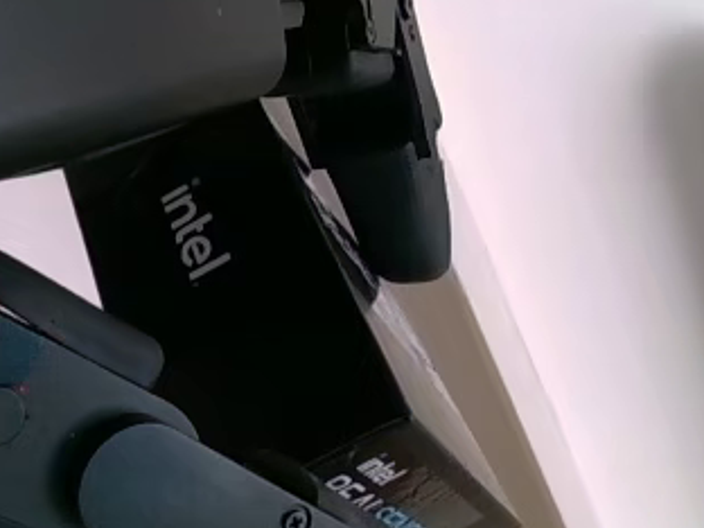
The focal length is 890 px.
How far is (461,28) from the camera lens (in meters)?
0.512

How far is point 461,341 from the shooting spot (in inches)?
23.52

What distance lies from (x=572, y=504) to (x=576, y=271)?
174mm

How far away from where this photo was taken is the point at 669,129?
1.864 ft

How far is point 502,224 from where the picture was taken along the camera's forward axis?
57.3 cm

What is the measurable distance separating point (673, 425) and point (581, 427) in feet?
0.227

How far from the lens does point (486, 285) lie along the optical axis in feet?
1.877

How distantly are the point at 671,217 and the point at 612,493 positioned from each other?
22.2 centimetres

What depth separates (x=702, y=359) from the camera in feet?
2.142

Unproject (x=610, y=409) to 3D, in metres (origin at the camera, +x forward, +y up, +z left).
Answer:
(0.656, -0.103, -0.179)

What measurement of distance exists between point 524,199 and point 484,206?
0.025 meters

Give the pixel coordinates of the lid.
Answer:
[267,323]

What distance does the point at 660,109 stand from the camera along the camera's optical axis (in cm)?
56.1

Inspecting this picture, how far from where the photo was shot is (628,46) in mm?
539

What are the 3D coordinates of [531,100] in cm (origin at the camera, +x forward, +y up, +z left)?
(54.1, 9.5, -10.2)
